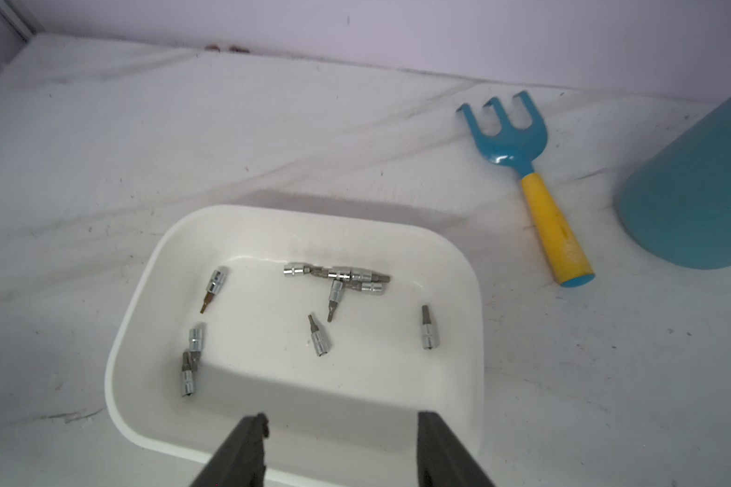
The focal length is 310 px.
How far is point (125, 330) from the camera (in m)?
0.222
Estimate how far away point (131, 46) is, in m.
0.471
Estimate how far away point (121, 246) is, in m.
0.330
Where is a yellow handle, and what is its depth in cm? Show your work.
Pixel: (568, 261)
Edges: (525, 176), (579, 285)
Size in the image = √((579 − 525)² + (285 − 176)²) = 122 px
Physical size ≈ 10.2 cm
Depth = focal length × physical size ÷ size in the image = 310 × 10.2 ÷ 122 = 25.9 cm
